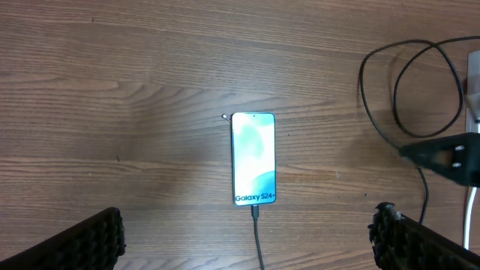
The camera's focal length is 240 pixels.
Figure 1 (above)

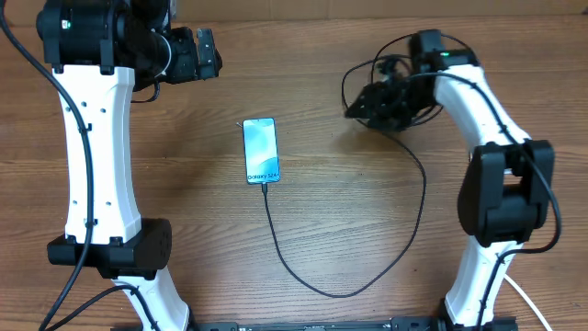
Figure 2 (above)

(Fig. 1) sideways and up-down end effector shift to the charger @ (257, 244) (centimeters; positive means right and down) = (3.0, 29.0)
